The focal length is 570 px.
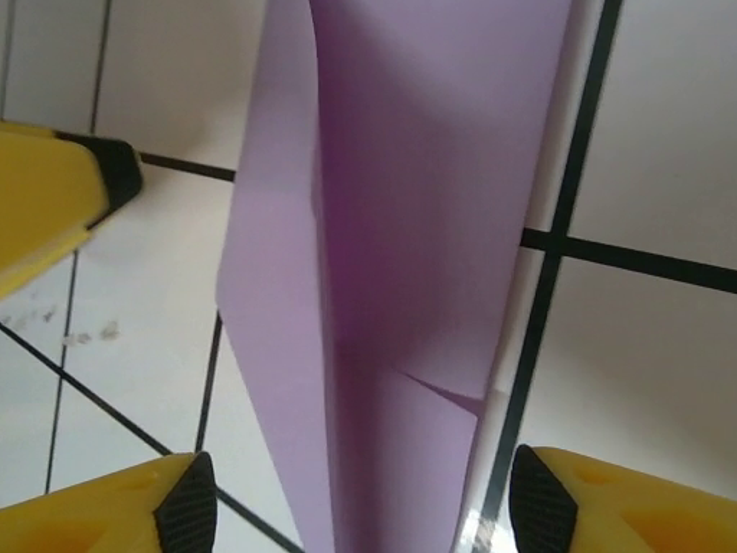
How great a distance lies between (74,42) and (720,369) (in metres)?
0.265

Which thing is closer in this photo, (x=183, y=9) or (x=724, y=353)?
(x=724, y=353)

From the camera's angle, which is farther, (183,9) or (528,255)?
(183,9)

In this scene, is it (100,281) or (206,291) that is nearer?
(206,291)

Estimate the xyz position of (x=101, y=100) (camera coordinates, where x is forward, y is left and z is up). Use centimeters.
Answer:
(22.7, 10.9, 7.2)

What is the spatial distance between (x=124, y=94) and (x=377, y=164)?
0.129m

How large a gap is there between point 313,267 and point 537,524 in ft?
0.306

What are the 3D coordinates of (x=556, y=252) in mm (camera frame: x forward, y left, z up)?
(118, -39, 5)

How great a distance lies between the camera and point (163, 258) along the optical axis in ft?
0.658

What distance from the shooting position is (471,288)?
0.129 meters

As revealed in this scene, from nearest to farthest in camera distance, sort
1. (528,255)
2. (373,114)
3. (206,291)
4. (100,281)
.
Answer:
(528,255)
(373,114)
(206,291)
(100,281)

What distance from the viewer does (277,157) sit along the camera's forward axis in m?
0.167

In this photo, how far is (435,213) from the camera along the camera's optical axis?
0.442 feet

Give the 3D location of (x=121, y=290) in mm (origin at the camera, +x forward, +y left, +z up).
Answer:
(218, 96, -5)

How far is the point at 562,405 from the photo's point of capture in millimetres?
117

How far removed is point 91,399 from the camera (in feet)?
0.757

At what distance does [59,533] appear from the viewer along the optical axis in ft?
0.230

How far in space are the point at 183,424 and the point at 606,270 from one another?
146mm

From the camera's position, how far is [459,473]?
131 mm

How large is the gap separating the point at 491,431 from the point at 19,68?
288 mm

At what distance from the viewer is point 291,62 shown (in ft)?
0.535

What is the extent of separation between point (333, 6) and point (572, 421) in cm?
12.1

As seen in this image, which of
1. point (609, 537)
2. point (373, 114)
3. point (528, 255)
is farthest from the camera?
point (373, 114)
